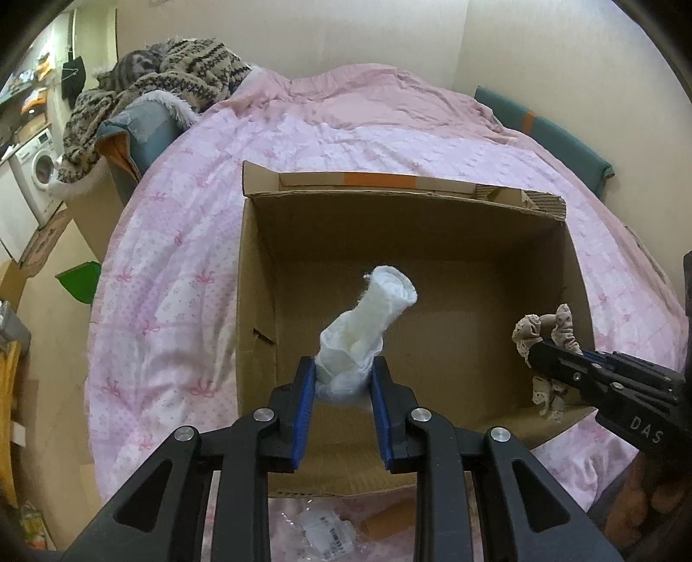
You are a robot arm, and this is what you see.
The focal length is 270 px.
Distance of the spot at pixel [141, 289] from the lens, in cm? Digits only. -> 24.2
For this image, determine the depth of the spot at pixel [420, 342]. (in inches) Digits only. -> 9.5
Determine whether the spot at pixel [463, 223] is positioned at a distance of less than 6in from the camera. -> No.
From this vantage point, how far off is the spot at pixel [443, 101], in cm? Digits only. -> 94.9
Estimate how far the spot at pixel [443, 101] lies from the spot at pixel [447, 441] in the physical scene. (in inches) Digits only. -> 53.9
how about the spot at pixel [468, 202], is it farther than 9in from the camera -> No.
